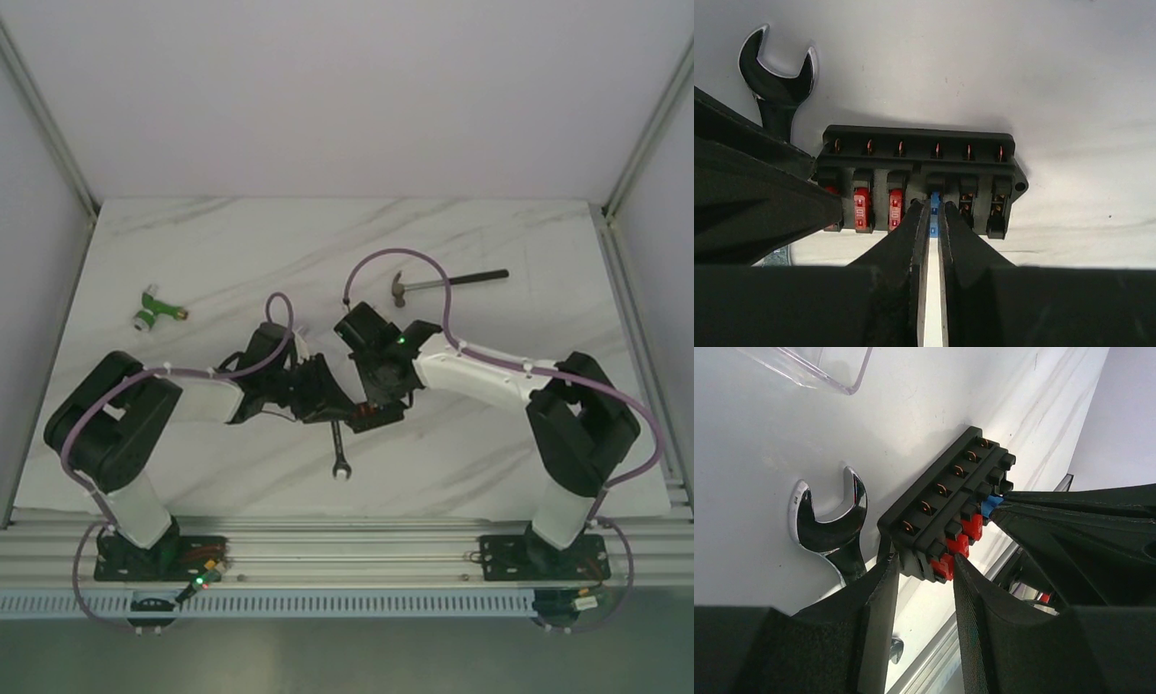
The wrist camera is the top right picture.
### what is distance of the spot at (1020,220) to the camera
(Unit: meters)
0.199

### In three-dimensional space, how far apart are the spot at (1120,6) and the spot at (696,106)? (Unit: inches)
6.9

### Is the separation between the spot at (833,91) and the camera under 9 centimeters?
no

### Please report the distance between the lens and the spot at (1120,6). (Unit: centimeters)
14.3

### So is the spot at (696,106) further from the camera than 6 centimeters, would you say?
yes

